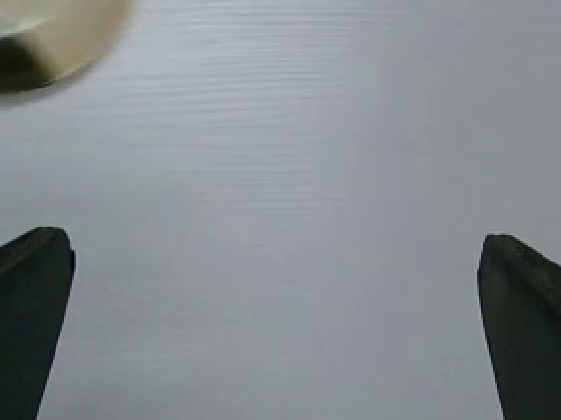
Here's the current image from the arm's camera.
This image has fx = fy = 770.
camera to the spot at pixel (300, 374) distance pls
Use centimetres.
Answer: About 43.1 centimetres.
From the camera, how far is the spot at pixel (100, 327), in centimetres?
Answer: Close to 40.0 centimetres.
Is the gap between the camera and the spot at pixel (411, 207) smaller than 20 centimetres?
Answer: no
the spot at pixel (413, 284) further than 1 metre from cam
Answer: no
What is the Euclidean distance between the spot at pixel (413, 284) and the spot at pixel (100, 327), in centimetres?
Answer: Estimated: 17.8 centimetres.
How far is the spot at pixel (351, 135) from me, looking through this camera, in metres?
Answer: Estimated at 0.432 metres.
